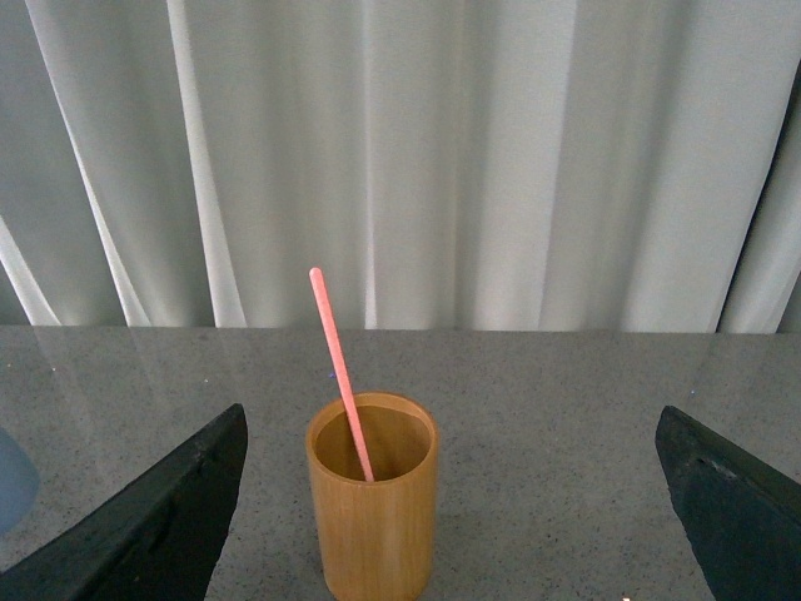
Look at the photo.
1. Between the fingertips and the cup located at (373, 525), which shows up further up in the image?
the fingertips
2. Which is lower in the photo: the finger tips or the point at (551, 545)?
the point at (551, 545)
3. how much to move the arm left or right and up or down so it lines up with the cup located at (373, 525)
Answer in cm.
left: 2.4, then down: 18.6
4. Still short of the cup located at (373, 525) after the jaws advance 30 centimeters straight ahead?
no
